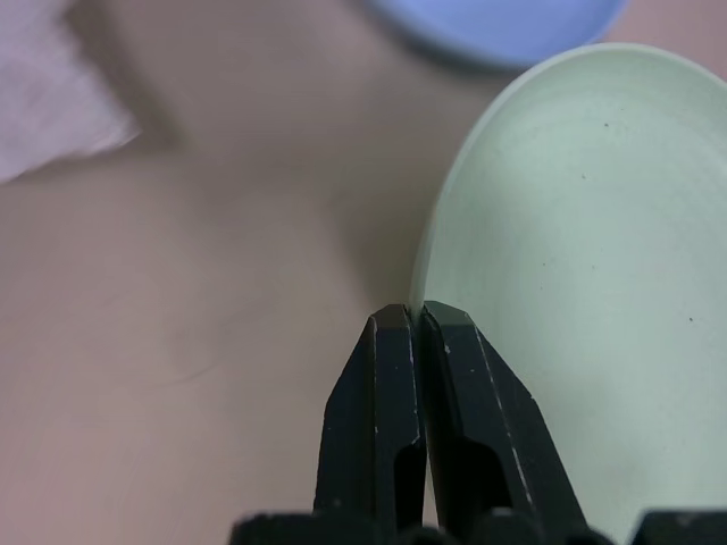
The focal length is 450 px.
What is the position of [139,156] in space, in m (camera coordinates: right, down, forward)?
(-0.071, -0.039, 0.145)

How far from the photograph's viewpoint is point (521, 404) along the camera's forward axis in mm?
72

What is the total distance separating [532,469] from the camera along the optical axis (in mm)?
61

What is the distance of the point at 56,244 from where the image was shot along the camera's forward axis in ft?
0.441

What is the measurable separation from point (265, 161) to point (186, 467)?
0.353 ft

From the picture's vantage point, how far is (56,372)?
0.133 meters

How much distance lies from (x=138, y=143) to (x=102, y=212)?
2.5 cm

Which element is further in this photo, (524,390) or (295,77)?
(295,77)

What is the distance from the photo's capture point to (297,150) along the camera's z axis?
0.543 ft

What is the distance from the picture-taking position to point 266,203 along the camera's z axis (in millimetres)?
161

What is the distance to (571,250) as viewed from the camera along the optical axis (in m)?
0.147

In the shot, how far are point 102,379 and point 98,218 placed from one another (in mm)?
50

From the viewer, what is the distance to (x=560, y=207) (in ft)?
0.479

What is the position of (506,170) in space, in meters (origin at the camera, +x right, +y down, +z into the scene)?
(0.043, -0.030, 0.132)

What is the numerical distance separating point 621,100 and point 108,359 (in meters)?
0.184

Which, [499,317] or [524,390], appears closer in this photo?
[524,390]

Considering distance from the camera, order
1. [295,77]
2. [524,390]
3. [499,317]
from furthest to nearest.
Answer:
1. [295,77]
2. [499,317]
3. [524,390]

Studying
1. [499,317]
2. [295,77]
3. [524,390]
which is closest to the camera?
[524,390]

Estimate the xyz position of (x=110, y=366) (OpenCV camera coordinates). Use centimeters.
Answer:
(-7.8, 2.9, 13.9)

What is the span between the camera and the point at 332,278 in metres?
0.169

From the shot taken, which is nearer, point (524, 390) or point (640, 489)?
point (524, 390)

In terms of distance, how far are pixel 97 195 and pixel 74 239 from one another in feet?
0.049

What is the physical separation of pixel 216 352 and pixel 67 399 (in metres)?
0.045
